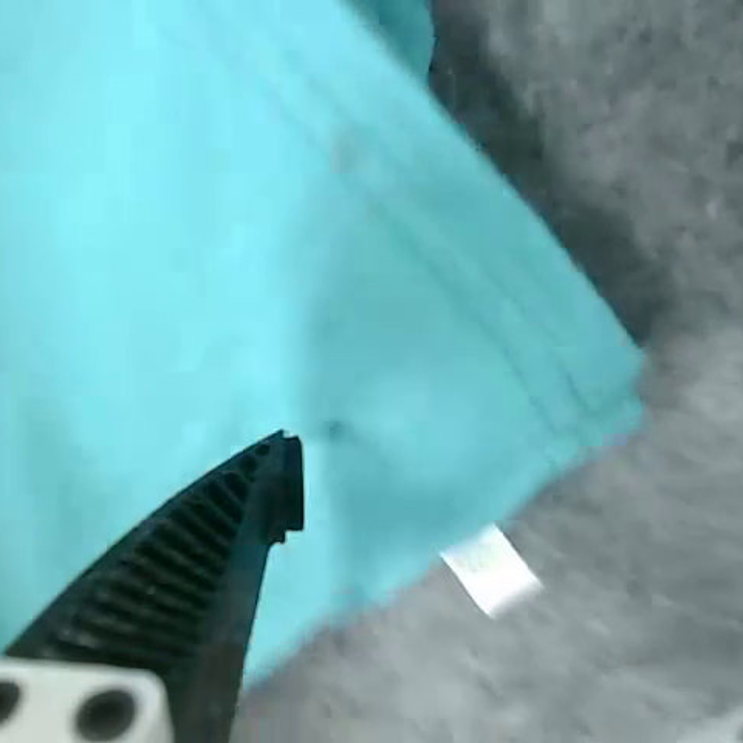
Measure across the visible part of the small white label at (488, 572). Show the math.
Real span ~ 1.5 cm
Opposite edges: (466, 589), (517, 552)
Span in the image = sqrt((517 - 466)**2 + (589 - 552)**2) = 63 px
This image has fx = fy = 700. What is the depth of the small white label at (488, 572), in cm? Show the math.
Depth = focal length * real span / span in the image = 700 * 1.5 / 63 = 16.7 cm
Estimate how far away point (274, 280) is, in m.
0.137
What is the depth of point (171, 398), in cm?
15.1
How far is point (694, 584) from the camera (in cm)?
14.8
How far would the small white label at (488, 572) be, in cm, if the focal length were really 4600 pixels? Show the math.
Depth = focal length * real span / span in the image = 4600 * 1.5 / 63 = 109.5 cm
